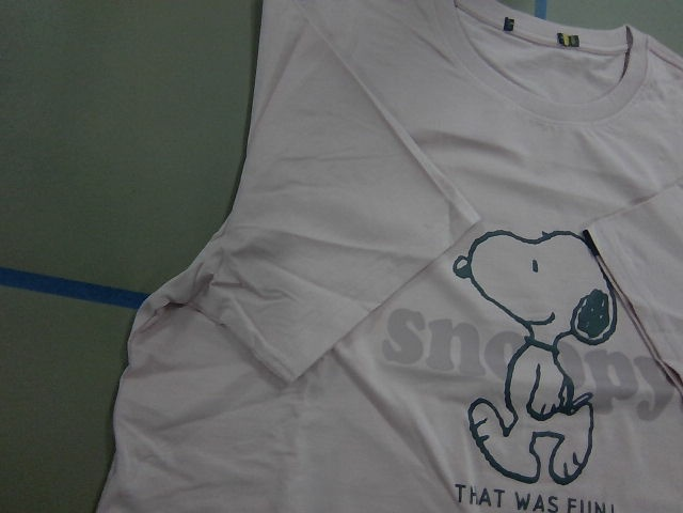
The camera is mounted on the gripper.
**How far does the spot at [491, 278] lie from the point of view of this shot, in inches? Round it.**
13 in

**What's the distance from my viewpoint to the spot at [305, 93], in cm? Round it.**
35 cm

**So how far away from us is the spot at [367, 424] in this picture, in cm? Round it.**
30 cm

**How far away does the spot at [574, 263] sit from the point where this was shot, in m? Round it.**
0.35 m

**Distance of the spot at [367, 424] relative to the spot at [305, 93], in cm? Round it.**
22 cm

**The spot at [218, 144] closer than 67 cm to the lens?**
yep

